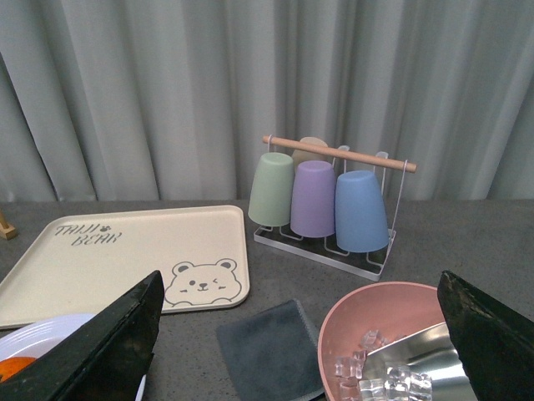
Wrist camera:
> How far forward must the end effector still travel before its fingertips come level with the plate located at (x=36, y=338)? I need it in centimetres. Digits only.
19.1
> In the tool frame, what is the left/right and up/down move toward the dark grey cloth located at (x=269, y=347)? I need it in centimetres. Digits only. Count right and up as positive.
-0.6, -29.1
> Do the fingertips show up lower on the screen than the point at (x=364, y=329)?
no
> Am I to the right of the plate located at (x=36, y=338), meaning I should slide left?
yes
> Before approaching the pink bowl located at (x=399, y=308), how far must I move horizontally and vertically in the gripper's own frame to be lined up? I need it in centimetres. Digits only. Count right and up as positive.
14.6, -23.1
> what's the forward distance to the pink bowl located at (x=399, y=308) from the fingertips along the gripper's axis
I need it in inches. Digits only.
7.9
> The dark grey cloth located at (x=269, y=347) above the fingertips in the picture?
no
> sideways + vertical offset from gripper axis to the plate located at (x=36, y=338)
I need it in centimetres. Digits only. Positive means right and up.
-29.4, -27.7
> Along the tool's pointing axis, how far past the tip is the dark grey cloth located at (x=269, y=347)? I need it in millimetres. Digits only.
193
